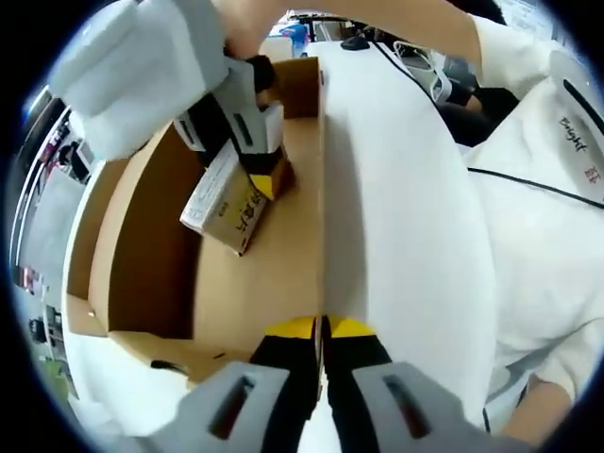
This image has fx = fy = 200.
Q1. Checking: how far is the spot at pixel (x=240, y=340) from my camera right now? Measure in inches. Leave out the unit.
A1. 6.0

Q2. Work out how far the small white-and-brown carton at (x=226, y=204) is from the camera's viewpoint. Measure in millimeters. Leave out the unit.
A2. 141

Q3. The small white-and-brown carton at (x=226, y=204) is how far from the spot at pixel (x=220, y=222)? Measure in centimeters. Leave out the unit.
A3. 1.5

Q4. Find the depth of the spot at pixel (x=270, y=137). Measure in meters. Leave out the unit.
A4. 0.116

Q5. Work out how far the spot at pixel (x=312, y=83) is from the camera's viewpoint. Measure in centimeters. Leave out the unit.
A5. 19.6

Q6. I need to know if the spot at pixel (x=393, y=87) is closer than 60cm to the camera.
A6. yes

